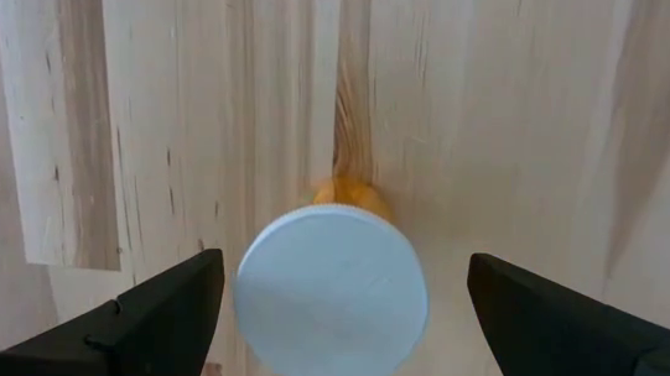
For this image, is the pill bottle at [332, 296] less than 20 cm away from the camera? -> Yes.
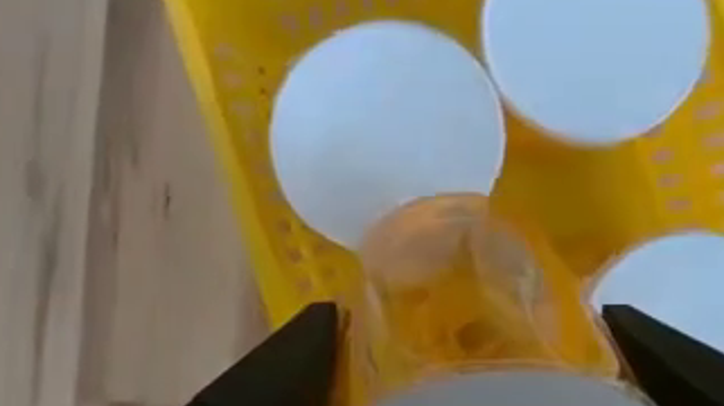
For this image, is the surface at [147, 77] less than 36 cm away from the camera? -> Yes.
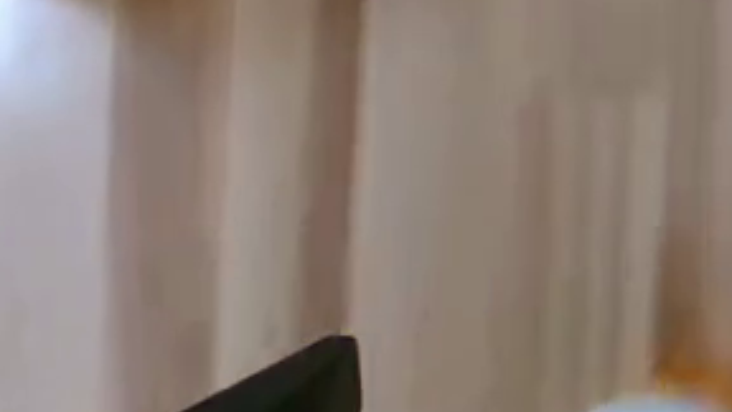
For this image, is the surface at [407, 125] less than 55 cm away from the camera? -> Yes.
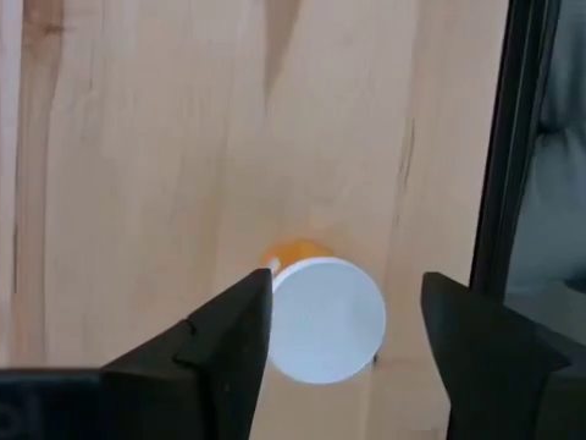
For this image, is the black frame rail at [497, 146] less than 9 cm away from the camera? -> No.
